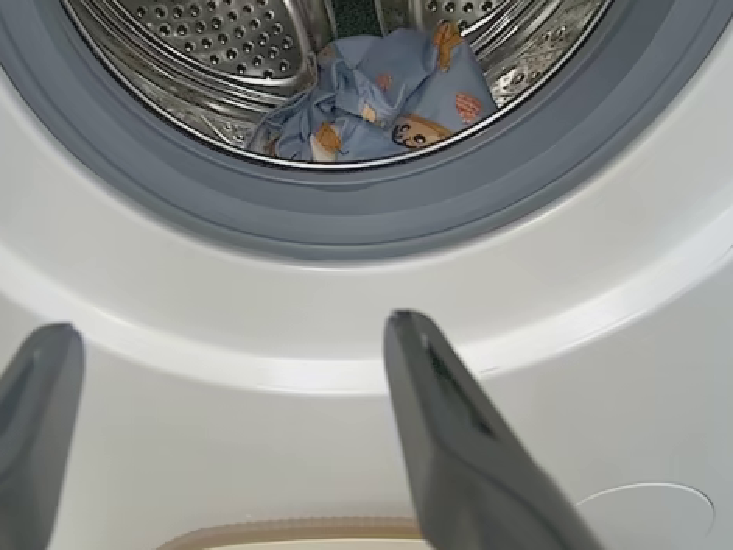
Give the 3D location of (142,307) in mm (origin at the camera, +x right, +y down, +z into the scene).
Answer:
(-120, 18, 405)

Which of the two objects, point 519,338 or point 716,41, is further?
point 519,338

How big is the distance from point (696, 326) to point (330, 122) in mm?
258

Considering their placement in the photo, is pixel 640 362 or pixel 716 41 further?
pixel 640 362

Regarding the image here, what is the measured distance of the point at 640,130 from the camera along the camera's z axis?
0.38 metres

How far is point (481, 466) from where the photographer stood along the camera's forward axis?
8.2cm

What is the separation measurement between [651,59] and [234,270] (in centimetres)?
22.2

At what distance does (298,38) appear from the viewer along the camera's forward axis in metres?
0.71

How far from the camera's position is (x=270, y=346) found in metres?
0.43

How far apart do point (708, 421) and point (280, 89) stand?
46.3cm

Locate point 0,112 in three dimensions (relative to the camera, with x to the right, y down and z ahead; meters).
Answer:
(-0.167, -0.074, 0.328)

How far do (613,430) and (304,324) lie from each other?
191 millimetres

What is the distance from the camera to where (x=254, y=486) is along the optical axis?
0.48 m

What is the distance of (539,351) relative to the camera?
1.405 ft

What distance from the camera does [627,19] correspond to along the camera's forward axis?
1.211ft

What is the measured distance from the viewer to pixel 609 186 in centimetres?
39.0

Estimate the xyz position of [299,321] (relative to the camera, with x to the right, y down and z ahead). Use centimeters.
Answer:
(-3.7, 2.5, 42.2)

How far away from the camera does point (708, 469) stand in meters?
0.51

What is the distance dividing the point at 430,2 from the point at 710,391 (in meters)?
0.41

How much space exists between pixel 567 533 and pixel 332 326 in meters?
0.35
